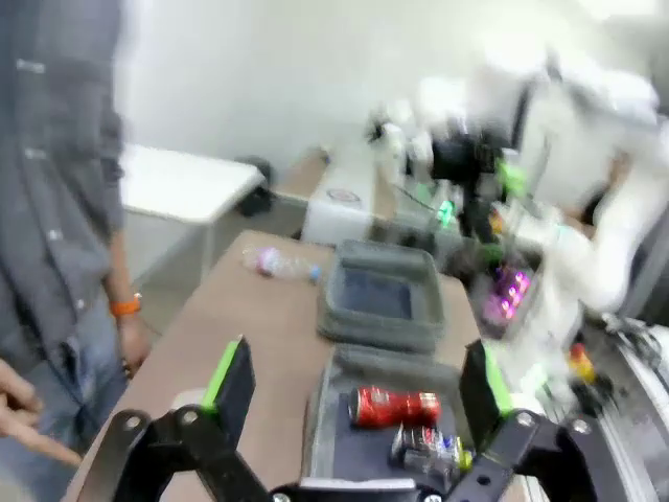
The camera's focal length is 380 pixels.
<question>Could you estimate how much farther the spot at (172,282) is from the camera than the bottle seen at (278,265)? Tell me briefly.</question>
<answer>Something like 1.365m.</answer>
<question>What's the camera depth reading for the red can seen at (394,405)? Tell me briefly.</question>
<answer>Depth: 0.496m.</answer>
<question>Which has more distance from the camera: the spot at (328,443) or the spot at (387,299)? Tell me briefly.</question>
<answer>I think the spot at (387,299).</answer>
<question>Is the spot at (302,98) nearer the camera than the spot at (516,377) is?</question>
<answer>No.</answer>
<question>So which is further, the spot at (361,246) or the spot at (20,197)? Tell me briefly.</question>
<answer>The spot at (361,246) is the farther one.</answer>
